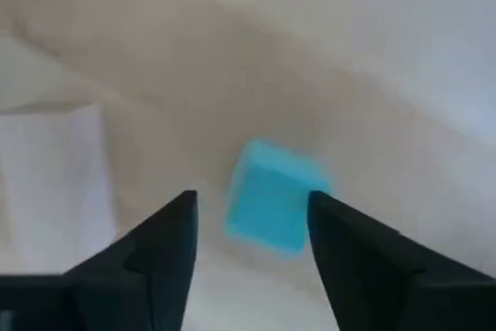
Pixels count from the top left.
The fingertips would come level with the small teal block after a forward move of 0.008 m.
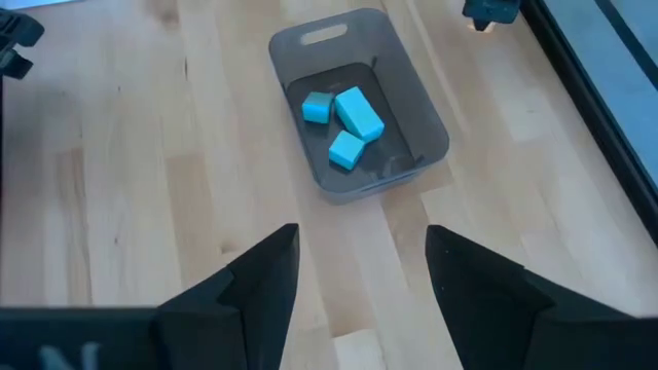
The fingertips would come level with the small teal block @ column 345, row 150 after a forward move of 0.270 m.
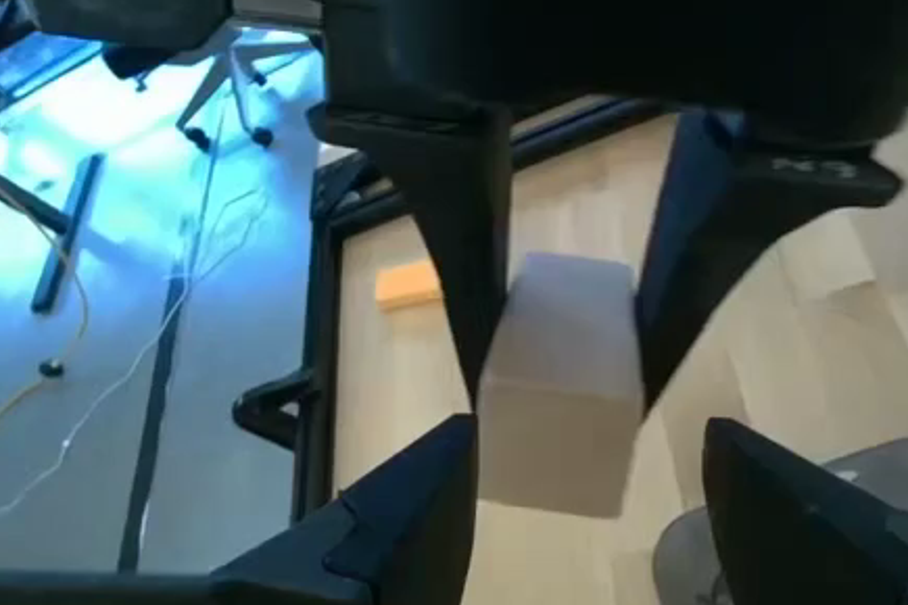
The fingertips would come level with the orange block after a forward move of 0.416 m.
